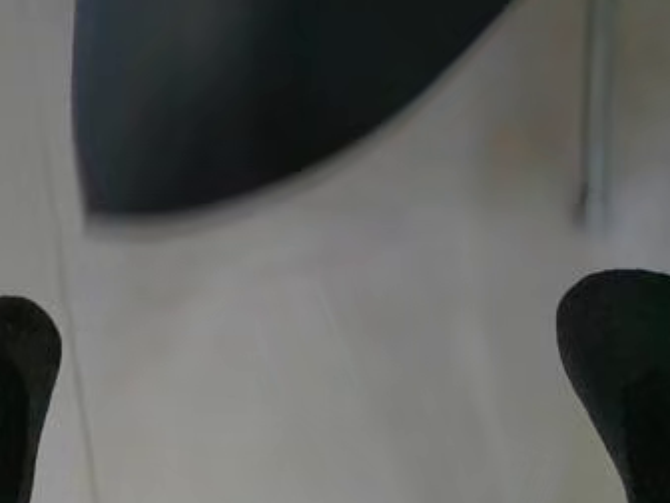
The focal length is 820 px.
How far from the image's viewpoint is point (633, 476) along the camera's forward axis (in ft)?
0.289

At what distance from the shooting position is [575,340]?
0.100 metres

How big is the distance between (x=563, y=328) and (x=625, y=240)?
62.3cm

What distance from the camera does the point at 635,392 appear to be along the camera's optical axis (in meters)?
0.085

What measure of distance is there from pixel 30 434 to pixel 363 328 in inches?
24.91

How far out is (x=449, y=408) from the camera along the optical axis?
0.693 metres

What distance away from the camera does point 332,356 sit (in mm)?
720

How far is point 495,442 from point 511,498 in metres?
0.044

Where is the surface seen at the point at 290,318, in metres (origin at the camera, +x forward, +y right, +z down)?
(0.726, -0.040, 0.060)

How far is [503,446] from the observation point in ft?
2.228

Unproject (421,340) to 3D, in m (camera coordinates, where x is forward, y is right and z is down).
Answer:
(0.707, 0.073, 0.076)

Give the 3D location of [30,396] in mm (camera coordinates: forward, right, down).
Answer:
(86, -33, 16)

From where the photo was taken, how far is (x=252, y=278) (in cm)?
74.1

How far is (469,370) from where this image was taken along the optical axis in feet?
2.292

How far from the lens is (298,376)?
0.722 meters
